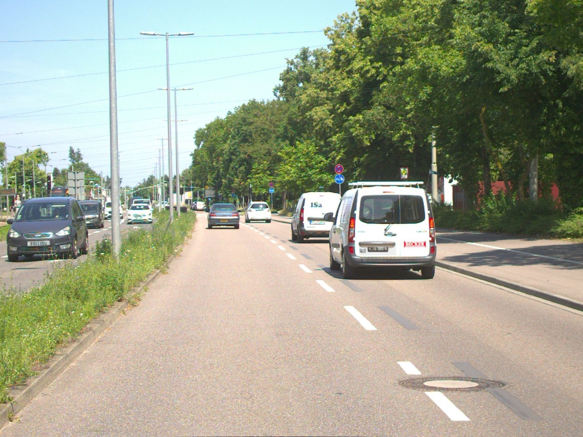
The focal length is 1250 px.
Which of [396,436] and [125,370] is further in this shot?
[125,370]

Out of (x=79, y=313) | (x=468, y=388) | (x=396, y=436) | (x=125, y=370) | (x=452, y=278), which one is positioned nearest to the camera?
(x=396, y=436)

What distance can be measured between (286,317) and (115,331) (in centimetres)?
266

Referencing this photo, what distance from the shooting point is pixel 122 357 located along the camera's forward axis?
39.7 ft

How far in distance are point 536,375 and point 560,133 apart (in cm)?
2872

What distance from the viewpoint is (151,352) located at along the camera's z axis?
1248 cm

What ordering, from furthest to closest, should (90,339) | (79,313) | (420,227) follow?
(420,227) → (79,313) → (90,339)

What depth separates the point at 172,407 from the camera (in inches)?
359

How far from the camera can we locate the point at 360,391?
9.92 meters

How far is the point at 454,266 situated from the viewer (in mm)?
27896

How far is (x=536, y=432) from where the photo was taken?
8.23 meters

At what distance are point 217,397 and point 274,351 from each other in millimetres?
2982

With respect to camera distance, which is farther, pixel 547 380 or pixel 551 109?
pixel 551 109

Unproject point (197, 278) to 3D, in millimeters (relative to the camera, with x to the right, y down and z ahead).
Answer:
(-1856, 1165, 24565)

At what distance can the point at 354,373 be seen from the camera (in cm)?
1093

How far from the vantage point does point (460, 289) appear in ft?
70.0

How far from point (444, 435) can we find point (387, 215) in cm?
1522

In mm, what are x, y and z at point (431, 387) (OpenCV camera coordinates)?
(1135, 1357, 10108)

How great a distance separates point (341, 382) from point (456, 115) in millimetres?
39421

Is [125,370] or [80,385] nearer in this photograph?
[80,385]

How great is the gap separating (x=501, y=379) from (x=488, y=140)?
4123cm

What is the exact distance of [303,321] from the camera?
1556 centimetres

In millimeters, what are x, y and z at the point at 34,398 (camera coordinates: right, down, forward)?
(-1888, 1315, 9145)
